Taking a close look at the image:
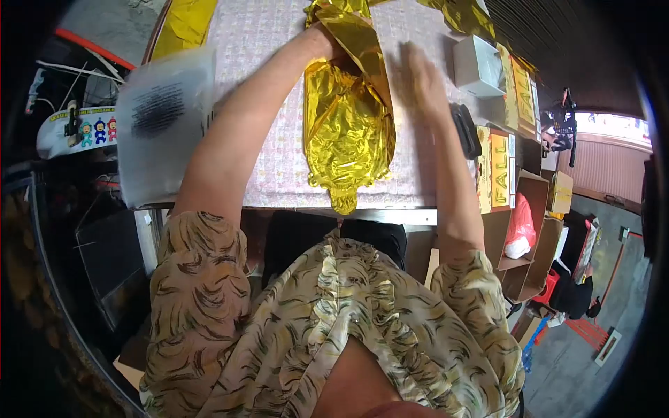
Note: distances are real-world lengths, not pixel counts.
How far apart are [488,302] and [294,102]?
41.2 centimetres

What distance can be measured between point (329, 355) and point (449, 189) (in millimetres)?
294

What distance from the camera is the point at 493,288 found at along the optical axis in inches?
8.72

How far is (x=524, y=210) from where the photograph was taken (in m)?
0.726

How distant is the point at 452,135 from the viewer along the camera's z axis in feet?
0.954

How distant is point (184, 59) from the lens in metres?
0.251

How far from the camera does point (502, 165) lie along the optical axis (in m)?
0.383

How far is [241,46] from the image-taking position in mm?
278

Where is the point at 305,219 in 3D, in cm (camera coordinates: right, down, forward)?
(-6.8, 3.1, 59.3)

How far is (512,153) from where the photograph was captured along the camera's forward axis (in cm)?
38.1

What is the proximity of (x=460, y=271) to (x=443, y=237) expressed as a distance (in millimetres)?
76

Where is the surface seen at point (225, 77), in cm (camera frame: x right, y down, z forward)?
(-17.8, -22.5, 28.7)

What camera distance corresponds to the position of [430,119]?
306 mm

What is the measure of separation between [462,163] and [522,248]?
91.0 centimetres

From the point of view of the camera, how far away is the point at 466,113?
1.100 ft

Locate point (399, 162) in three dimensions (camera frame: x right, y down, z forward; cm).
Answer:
(12.2, -8.0, 35.9)

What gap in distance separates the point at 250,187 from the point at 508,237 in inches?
44.43

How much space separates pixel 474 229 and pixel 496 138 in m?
0.261
